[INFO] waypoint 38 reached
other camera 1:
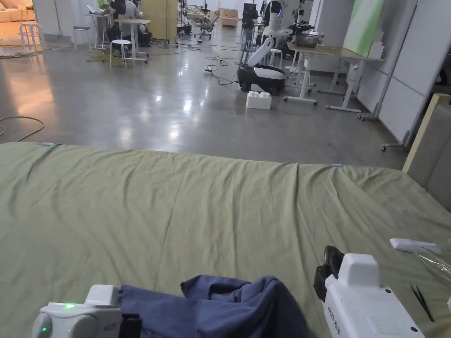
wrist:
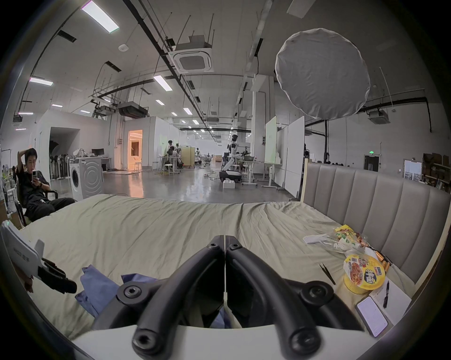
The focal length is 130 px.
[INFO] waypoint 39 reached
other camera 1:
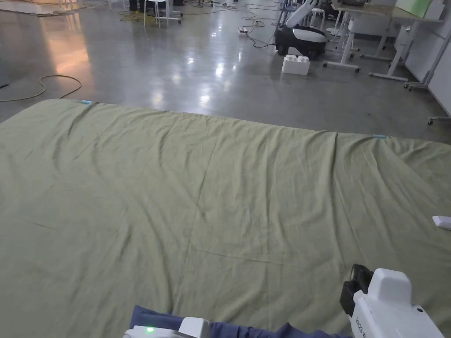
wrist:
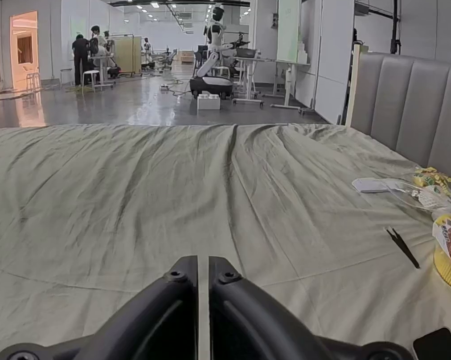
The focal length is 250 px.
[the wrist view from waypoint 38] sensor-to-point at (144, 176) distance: 16 feet.
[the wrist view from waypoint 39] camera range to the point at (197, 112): 11 feet.
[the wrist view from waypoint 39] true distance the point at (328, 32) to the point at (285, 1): 5 feet.
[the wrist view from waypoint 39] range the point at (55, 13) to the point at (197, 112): 18 feet.
